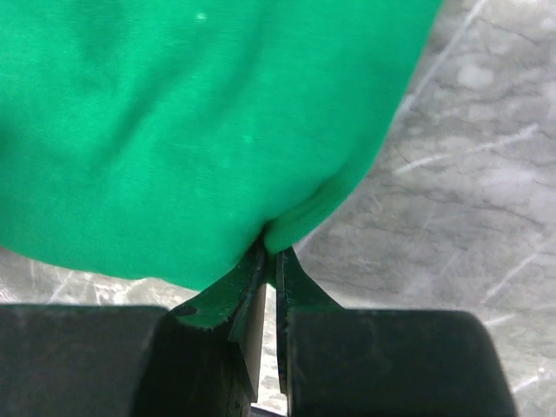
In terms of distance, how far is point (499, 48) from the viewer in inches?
4.03

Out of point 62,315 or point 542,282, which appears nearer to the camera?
point 62,315

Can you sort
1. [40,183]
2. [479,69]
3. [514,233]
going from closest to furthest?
1. [479,69]
2. [514,233]
3. [40,183]

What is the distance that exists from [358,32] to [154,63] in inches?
2.72

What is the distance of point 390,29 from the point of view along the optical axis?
0.337 ft

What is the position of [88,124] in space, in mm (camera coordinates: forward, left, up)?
(134, 78, 33)

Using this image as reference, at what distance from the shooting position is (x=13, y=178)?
155 mm

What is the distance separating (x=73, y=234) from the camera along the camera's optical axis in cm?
16.3

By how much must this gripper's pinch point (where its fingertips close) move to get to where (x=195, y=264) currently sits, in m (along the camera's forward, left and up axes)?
(0.007, 0.035, -0.008)

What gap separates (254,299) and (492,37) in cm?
10.4

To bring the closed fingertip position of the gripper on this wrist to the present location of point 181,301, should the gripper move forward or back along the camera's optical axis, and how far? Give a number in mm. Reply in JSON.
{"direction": "forward", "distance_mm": 31}

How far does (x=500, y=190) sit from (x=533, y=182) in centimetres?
1.0

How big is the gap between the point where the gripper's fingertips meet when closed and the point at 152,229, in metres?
0.054

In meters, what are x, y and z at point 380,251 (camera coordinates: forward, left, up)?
(0.143, -0.040, -0.019)

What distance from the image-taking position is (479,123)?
11.3 centimetres

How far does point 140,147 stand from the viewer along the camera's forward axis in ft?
0.441

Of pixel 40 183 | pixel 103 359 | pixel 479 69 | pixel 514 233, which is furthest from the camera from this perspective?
pixel 40 183

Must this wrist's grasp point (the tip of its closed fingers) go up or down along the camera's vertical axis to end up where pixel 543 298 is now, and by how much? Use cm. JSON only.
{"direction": "down", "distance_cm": 1.9}

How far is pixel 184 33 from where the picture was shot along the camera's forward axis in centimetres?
11.0

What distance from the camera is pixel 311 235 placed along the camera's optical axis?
0.146 meters

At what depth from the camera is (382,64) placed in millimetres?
108

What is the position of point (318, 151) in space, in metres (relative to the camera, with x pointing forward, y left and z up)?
(0.124, -0.012, 0.020)

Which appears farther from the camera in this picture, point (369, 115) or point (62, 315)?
point (369, 115)

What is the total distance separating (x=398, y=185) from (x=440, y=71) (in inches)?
1.62

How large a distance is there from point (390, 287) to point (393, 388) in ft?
0.420

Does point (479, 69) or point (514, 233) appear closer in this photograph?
point (479, 69)

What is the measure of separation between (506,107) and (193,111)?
0.106m
